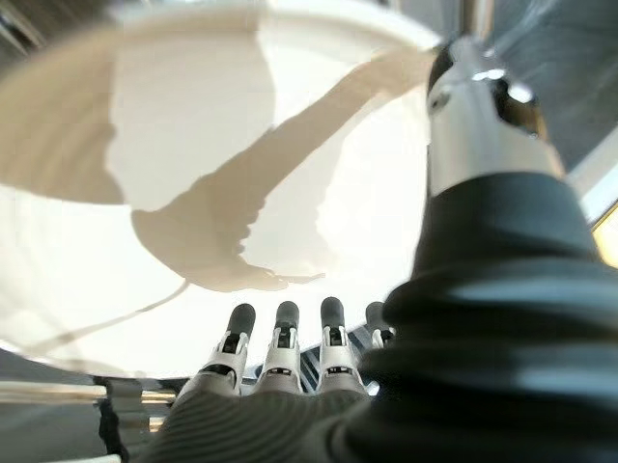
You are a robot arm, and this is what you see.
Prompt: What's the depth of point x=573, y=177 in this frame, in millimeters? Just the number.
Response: 334

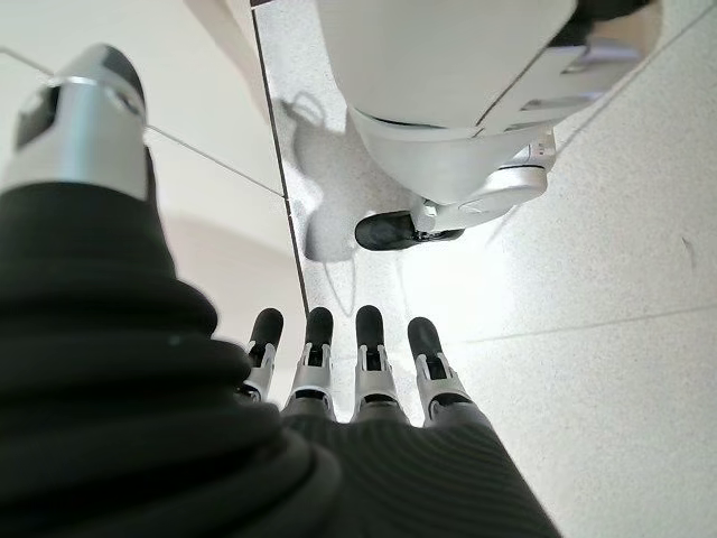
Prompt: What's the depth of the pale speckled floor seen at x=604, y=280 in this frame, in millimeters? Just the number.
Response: 577

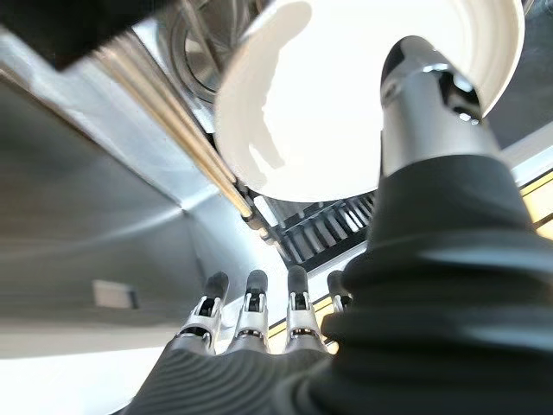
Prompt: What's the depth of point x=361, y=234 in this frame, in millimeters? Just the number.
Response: 371

